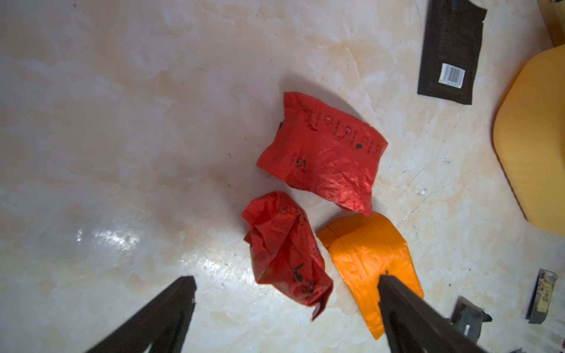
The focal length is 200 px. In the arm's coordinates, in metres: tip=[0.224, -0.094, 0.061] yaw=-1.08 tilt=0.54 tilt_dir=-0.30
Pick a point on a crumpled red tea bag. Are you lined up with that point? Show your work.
Crumpled red tea bag: at (284, 250)
Going straight down, the gripper lands at: (277, 274)
Error right in the picture ≈ 0.005 m
Error up in the picture ≈ 0.010 m
Picture right, in the arm's axes = (cos(yaw), sin(yaw)) = (cos(-1.08), sin(-1.08)) = (0.471, -0.882)
Picture up, in the arm's axes = (-sin(yaw), cos(yaw)) = (0.882, 0.471)
Move = error right × picture right + error up × picture up = 0.005 × (0.471, -0.882) + 0.010 × (0.882, 0.471) = (0.011, 0.000) m
Goal = tip + move = (0.224, -0.094) + (0.011, 0.000) = (0.235, -0.094) m
Length of the move = √(0.011² + 0.000²) = 0.011 m
Lined up (within 0.02 m)? 0.011 < 0.02, so yes
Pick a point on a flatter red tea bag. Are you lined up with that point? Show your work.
Flatter red tea bag: at (323, 155)
Going straight down, the gripper lands at: (277, 274)
Error right in the picture ≈ 0.036 m
Error up in the picture ≈ 0.058 m
Picture right, in the arm's axes = (cos(yaw), sin(yaw)) = (cos(-1.08), sin(-1.08)) = (0.471, -0.882)
Picture up, in the arm's axes = (-sin(yaw), cos(yaw)) = (0.882, 0.471)
Move = error right × picture right + error up × picture up = 0.036 × (0.471, -0.882) + 0.058 × (0.882, 0.471) = (0.068, -0.004) m
Goal = tip + move = (0.224, -0.094) + (0.068, -0.004) = (0.292, -0.098) m
Length of the move = √(0.068² + (-0.004)²) = 0.068 m
Lined up (within 0.02 m)? 0.068 ≥ 0.02, so no
